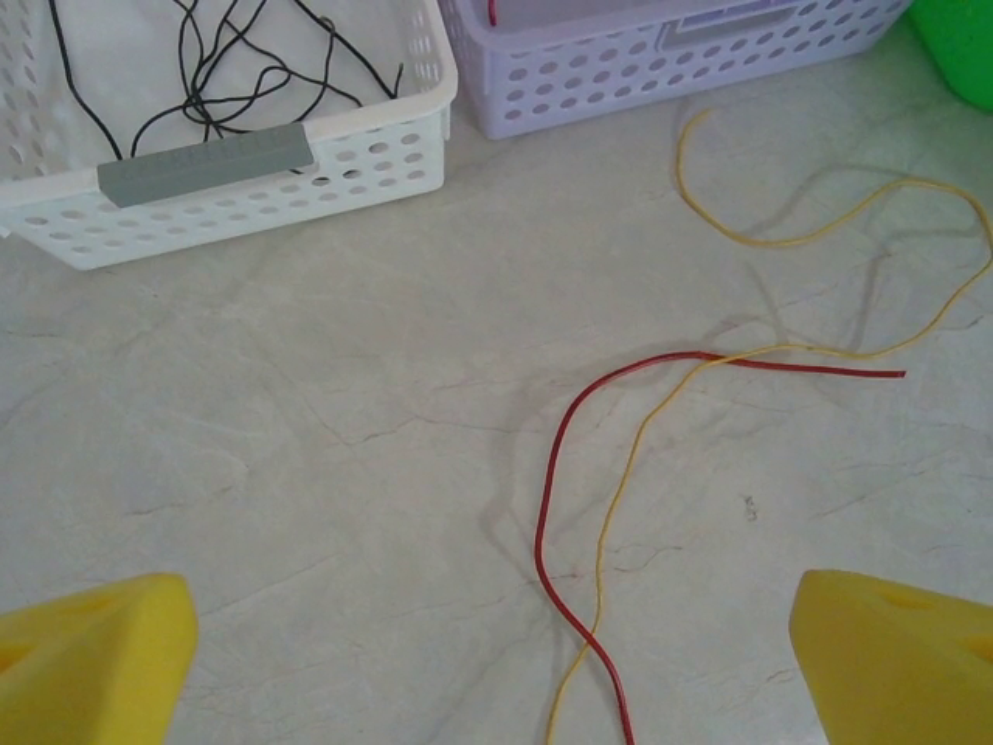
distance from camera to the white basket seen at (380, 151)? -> ~26.9 centimetres
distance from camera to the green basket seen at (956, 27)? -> ~32.4 centimetres
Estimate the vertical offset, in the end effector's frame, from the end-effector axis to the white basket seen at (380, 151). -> Up by 4.3 centimetres
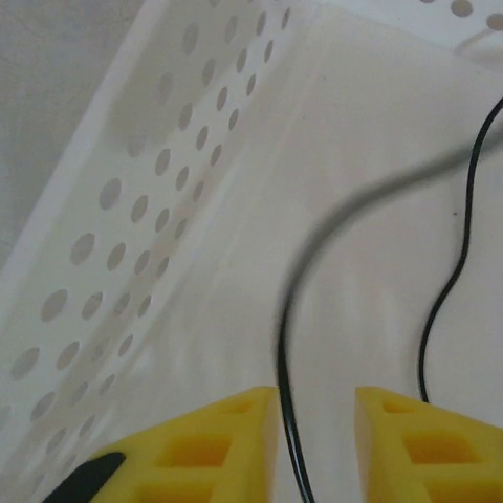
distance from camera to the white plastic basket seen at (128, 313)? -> ~13.6 centimetres
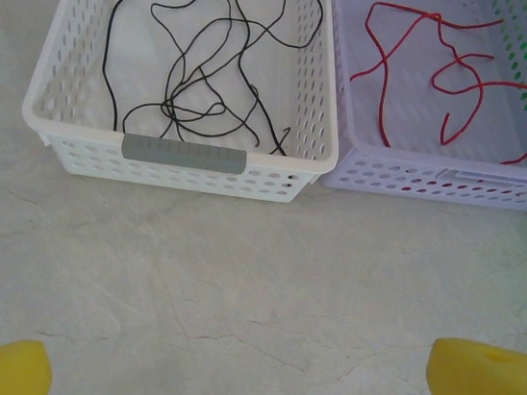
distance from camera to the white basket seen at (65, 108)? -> ~29.3 centimetres
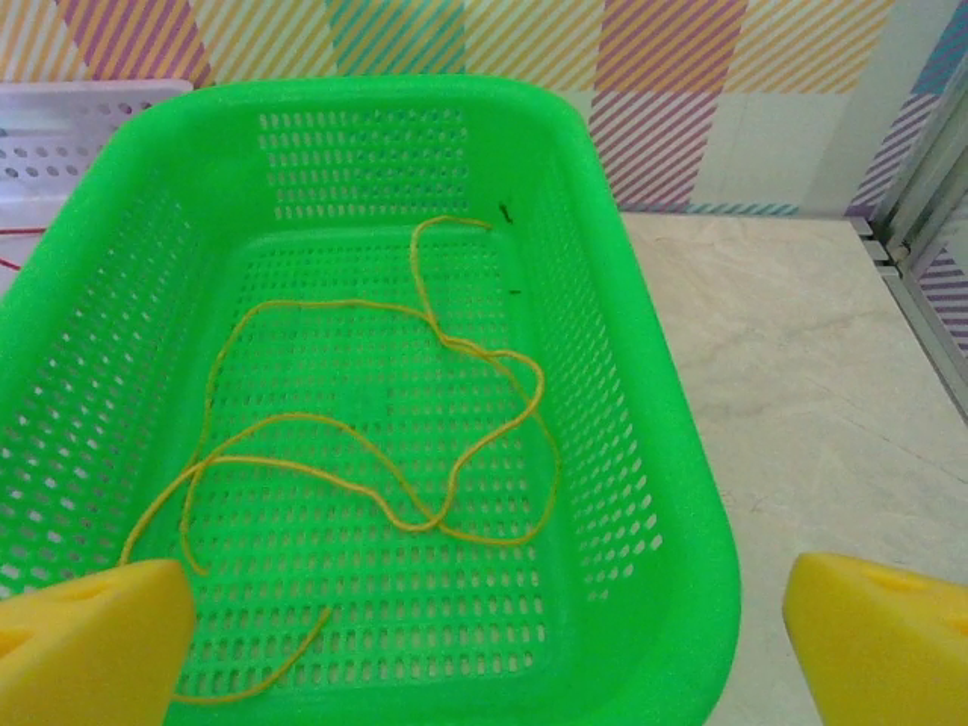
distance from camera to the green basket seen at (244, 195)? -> ~39.2 centimetres
